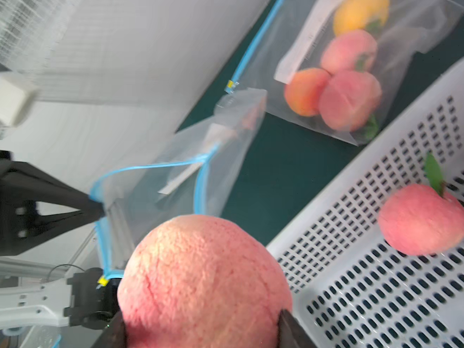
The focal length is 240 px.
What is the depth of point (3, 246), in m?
0.19
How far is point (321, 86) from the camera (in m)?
0.35
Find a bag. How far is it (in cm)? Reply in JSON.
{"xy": [397, 14], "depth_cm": 32.0}
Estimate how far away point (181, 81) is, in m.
0.61
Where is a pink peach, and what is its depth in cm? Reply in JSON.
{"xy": [352, 92], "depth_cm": 31.1}
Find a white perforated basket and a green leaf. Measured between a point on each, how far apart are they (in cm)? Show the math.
White perforated basket: pixel (418, 326), depth ≈ 24.8 cm
Green leaf: pixel (432, 167), depth ≈ 24.5 cm
Difference in the image plane ≈ 15.5 cm
Depth difference = 24.8 - 24.5 = 0.3 cm
Total distance = sqrt(difference in the image plane^2 + depth difference^2) = sqrt(15.5^2 + 0.3^2) = 15.5 cm
